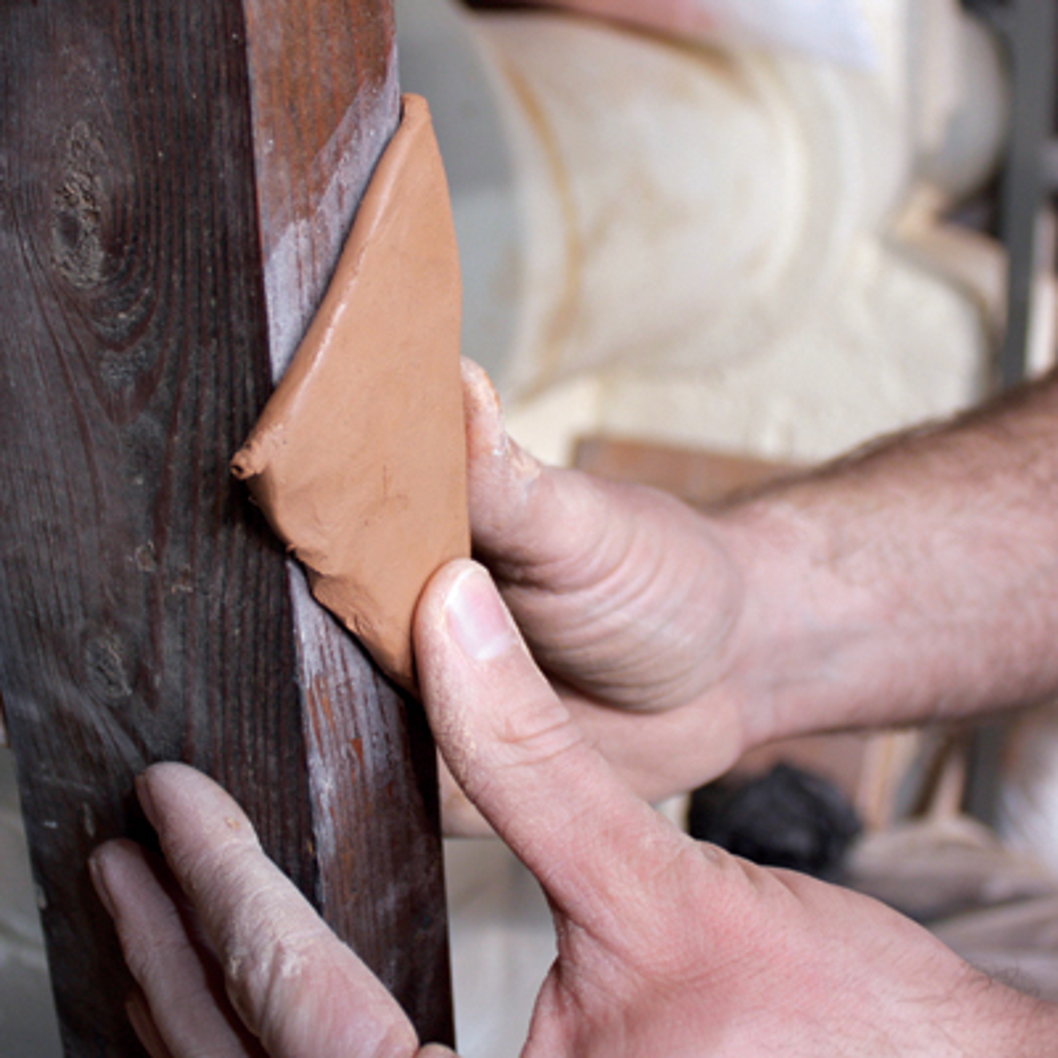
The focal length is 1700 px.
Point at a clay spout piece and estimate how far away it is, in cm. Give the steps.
Position in the image: (374, 408)
Edge pixels: (368, 651), (411, 96)
Span in the image = √((411 - 368)² + (651 - 96)²) = 557 px
Physical span ≈ 10.5 cm
Depth = focal length · physical span / span in the image = 1700 · 10.5 / 557 = 32.0 cm
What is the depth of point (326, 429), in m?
0.308
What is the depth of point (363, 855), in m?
0.353
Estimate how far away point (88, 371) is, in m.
0.325
